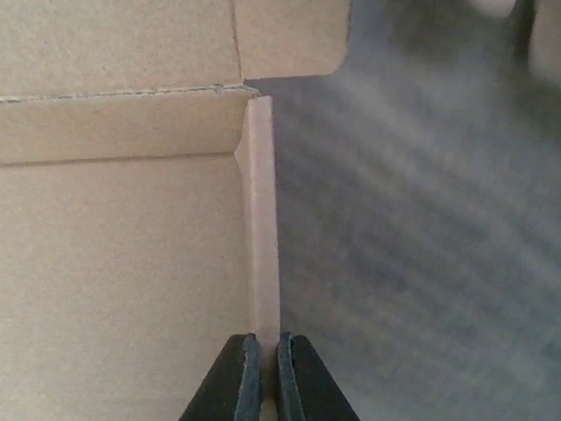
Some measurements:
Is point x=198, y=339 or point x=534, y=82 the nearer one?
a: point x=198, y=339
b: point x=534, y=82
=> a
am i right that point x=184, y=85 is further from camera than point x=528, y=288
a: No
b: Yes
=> a
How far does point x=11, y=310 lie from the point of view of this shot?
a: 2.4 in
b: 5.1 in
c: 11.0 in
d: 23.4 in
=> b
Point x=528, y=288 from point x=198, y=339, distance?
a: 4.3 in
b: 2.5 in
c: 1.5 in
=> a
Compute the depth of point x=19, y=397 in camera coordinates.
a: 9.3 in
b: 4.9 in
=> b
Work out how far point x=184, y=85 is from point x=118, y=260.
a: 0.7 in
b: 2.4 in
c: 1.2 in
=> b
